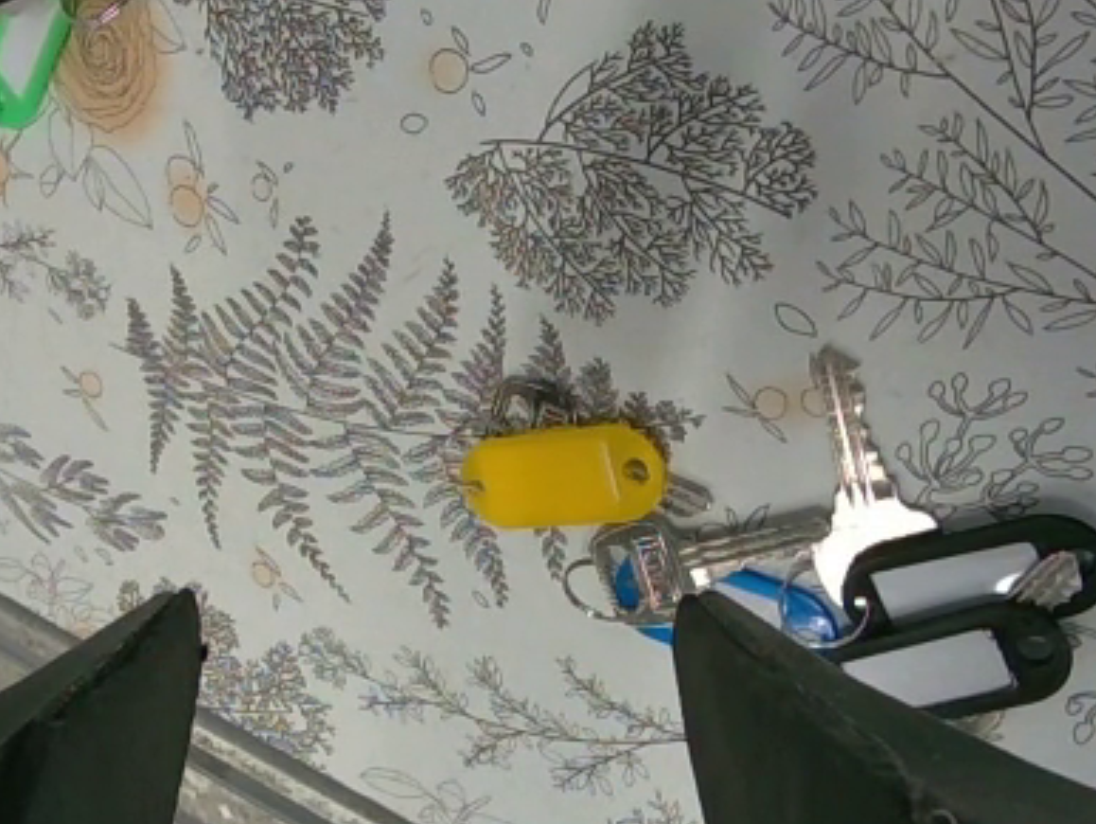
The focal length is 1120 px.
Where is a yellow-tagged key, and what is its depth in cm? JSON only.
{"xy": [577, 473], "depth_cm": 24.1}
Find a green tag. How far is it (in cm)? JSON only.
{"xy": [26, 38], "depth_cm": 28.3}
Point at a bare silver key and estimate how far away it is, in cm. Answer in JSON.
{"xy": [873, 515], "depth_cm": 21.8}
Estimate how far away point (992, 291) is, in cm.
19.5
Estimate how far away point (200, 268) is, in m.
0.281
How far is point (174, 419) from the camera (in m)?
0.303
